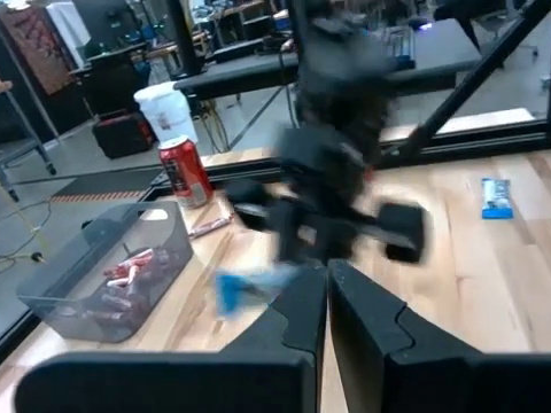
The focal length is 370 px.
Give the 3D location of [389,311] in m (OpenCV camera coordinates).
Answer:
(0.022, 0.020, 0.071)

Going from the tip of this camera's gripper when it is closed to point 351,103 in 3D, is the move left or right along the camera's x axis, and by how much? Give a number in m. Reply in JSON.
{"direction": "right", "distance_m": 0.048}

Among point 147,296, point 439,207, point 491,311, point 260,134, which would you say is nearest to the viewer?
point 491,311

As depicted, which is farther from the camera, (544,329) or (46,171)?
(46,171)

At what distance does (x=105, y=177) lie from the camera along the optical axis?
12.413 ft

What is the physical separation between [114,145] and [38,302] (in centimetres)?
402.9

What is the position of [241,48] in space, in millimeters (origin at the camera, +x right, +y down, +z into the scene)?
(-102, -480, 1137)

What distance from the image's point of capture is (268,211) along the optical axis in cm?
32.6

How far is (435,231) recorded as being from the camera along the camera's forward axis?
460 millimetres

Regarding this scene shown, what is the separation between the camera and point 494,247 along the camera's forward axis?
0.41 m

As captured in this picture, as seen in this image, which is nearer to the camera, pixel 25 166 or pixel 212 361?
pixel 212 361

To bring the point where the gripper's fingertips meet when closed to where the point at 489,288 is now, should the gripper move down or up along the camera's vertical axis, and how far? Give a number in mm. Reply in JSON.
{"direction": "down", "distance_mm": 63}

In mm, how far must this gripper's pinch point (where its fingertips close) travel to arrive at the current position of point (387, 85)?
240

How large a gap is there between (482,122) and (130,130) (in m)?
3.87

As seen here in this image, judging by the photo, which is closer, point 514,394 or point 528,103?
point 514,394

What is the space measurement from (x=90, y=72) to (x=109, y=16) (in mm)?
657

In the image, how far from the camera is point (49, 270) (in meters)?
0.50

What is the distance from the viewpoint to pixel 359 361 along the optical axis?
7.1cm

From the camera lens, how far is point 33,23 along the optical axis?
5090 millimetres

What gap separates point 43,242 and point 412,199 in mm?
3090

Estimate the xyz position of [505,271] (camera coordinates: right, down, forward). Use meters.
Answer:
(0.241, 0.068, 0.375)

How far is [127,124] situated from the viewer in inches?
155.33

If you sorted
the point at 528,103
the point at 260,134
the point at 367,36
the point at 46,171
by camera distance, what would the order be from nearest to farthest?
the point at 367,36 → the point at 528,103 → the point at 260,134 → the point at 46,171

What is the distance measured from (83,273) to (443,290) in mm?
491

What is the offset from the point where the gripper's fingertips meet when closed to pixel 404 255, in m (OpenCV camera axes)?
(0.092, 0.020, 0.193)

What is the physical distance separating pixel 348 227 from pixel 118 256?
0.44 metres

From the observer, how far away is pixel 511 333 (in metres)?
0.32
